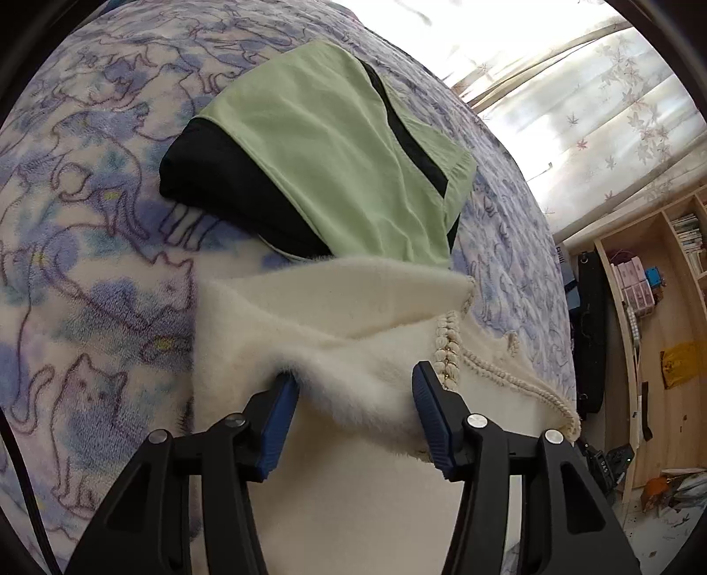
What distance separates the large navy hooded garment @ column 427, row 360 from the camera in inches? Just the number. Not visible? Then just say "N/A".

N/A

